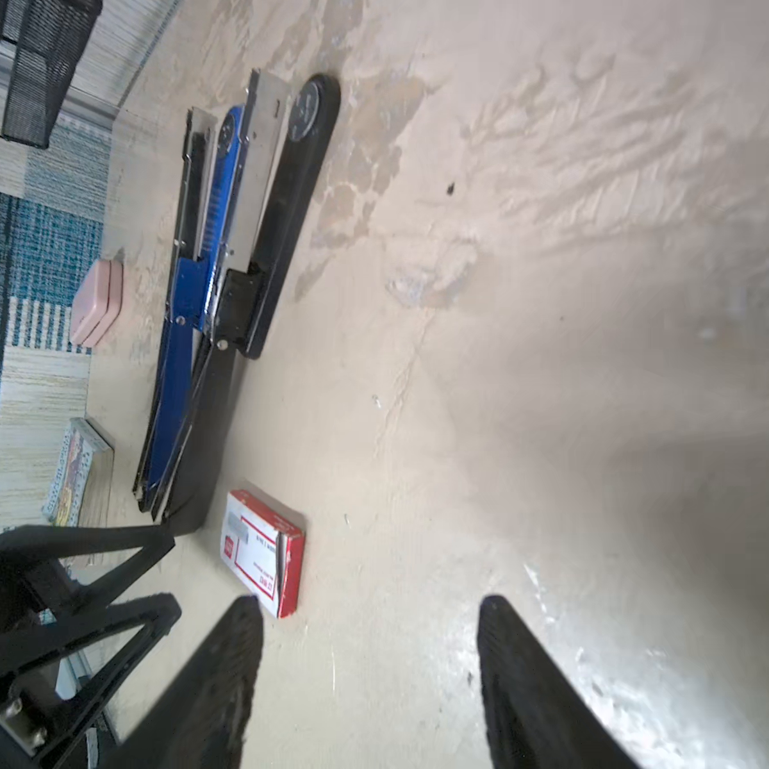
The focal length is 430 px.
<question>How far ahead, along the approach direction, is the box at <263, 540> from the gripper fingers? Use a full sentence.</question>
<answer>Looking down the gripper's axis, the fingertips are behind the box at <263, 540> by 10.6 cm.</answer>
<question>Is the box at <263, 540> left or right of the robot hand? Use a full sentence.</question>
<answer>To center on the box at <263, 540>, the arm must translate left.</answer>
